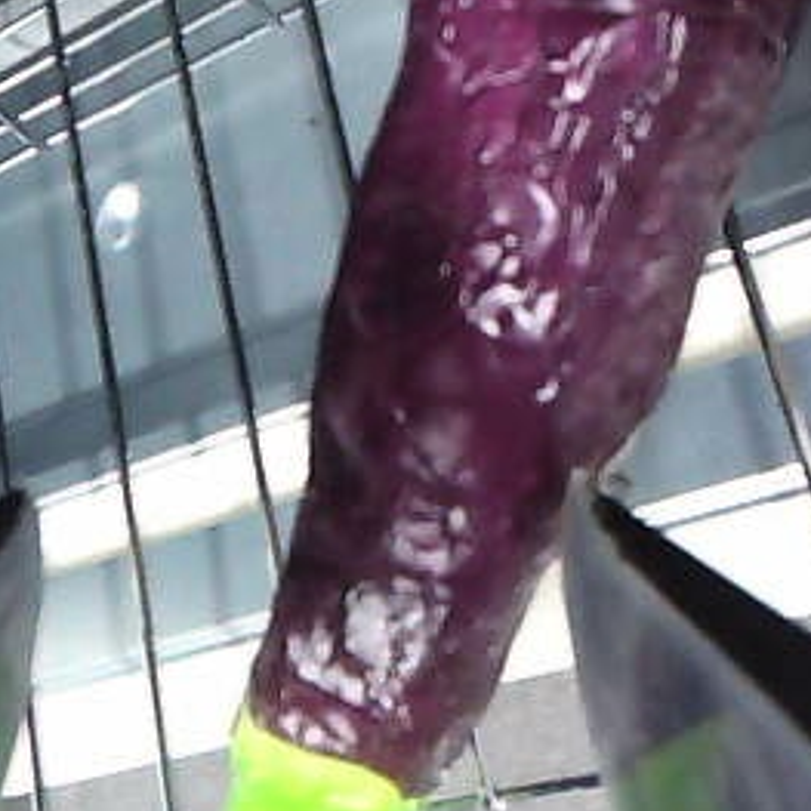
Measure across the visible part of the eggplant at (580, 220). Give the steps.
True span ≈ 3.4 cm
Edge pixels: (365, 174), (706, 247)
Apparent span = √((706 - 365)² + (247 - 174)²) = 349 px
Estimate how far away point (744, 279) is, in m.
0.187
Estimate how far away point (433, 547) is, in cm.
13.8
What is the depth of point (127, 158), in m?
0.292
